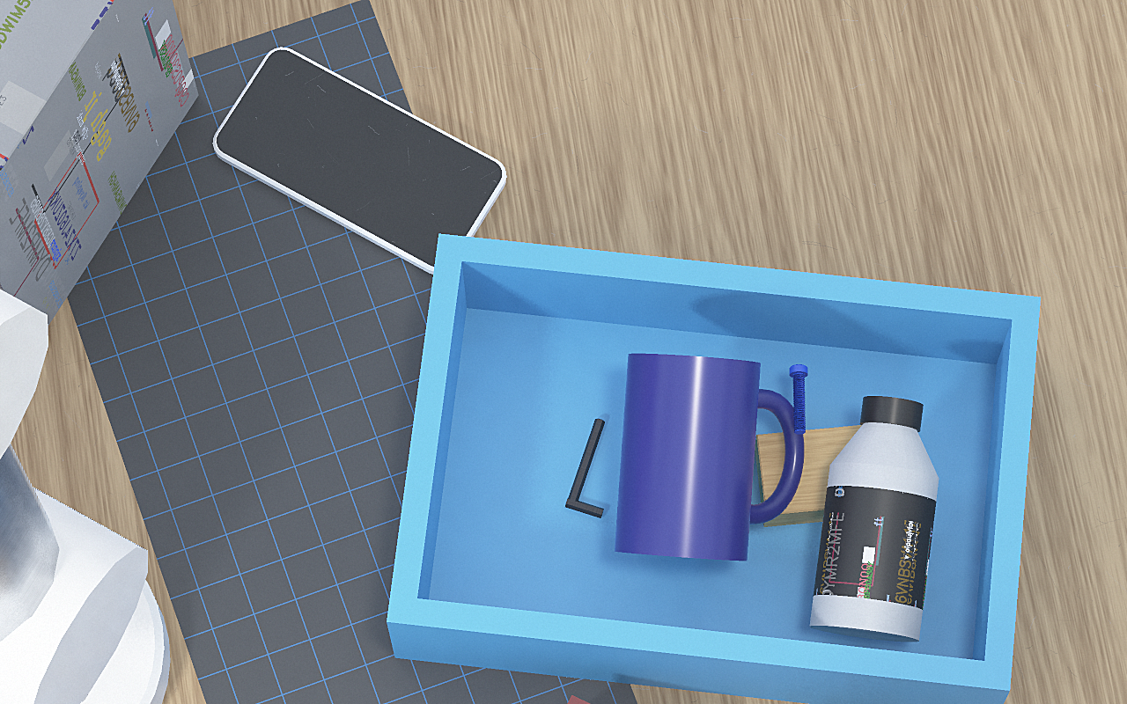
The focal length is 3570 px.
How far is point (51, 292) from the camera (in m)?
1.820
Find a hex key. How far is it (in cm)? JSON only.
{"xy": [583, 473], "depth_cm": 180.8}
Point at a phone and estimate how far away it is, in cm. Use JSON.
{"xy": [357, 157], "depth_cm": 186.2}
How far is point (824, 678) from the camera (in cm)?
172.3
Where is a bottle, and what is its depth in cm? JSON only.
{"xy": [877, 528], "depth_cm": 172.6}
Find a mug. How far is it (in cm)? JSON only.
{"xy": [696, 457], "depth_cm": 171.6}
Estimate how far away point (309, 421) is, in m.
1.826
